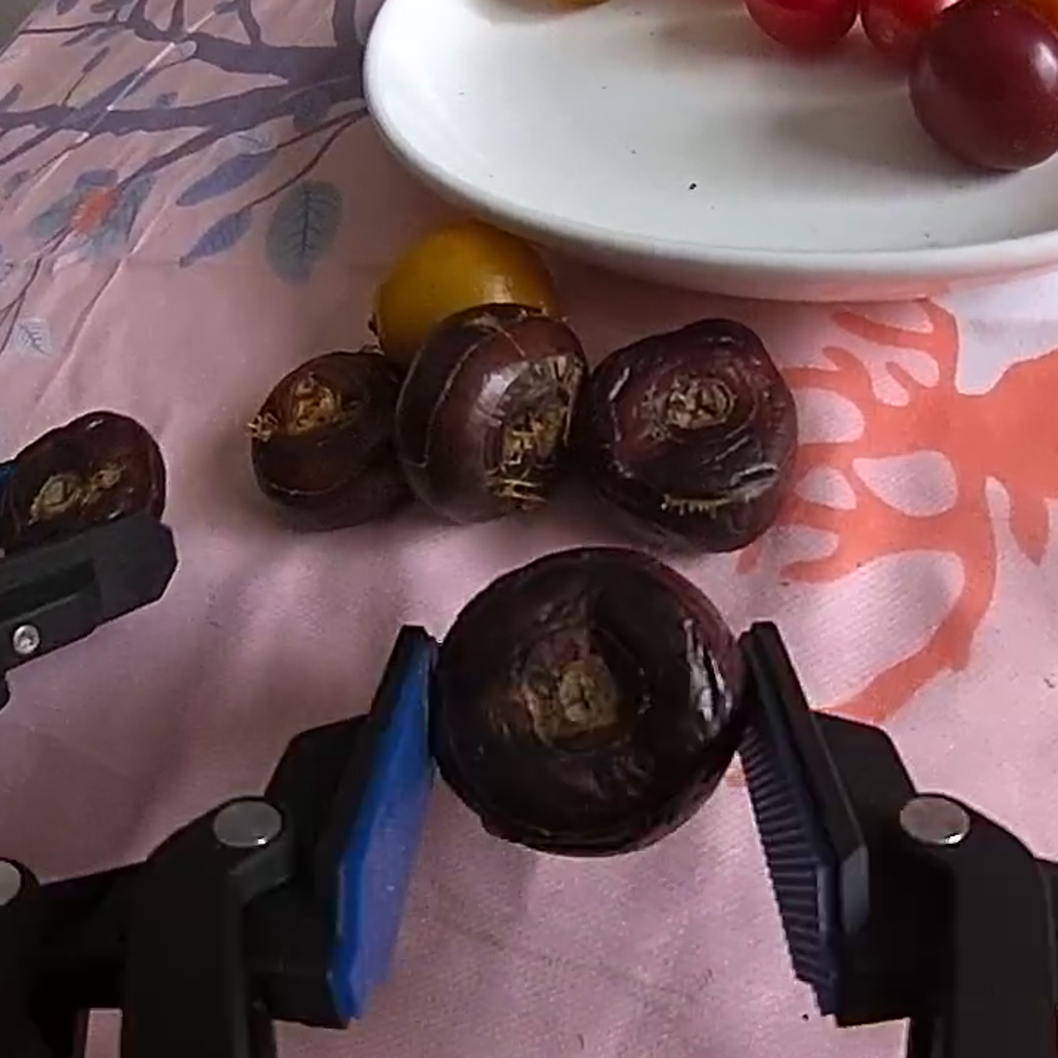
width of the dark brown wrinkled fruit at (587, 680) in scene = 4 centimeters
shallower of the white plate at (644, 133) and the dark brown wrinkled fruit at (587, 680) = the dark brown wrinkled fruit
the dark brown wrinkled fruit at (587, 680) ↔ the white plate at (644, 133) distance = 16 centimeters
